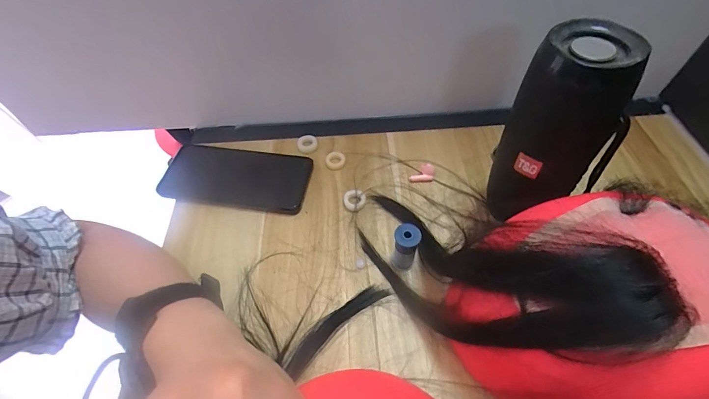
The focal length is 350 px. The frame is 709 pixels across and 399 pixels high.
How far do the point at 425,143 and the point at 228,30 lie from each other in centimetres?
24.6

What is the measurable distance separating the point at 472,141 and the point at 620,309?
27.3cm

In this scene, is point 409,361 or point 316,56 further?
point 316,56

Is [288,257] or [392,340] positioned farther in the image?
[288,257]

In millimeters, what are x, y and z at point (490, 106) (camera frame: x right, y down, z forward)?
(176, -120, 455)

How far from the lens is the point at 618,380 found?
0.19 m

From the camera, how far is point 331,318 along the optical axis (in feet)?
1.01

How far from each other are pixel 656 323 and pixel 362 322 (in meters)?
0.20

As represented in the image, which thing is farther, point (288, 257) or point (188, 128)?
point (188, 128)

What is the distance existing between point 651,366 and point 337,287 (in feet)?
0.73

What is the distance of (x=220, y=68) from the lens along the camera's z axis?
13.58 inches

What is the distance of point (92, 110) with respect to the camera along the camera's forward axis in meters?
0.42

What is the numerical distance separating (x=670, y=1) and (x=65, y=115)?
70.1 centimetres

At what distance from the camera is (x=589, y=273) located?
0.20m

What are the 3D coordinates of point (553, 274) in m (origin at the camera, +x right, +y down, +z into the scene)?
(0.117, 0.044, 0.206)

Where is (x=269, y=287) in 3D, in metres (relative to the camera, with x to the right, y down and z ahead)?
(-0.079, 0.081, 0.326)

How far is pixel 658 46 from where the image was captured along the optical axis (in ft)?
1.35

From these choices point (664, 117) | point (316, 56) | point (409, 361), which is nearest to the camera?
point (409, 361)

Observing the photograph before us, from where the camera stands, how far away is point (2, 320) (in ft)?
0.65

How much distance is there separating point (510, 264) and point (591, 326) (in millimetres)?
52

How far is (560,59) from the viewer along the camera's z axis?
232mm

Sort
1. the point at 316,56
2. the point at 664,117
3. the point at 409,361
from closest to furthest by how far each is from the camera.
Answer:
the point at 409,361 < the point at 316,56 < the point at 664,117

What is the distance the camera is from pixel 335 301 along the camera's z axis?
1.042 ft
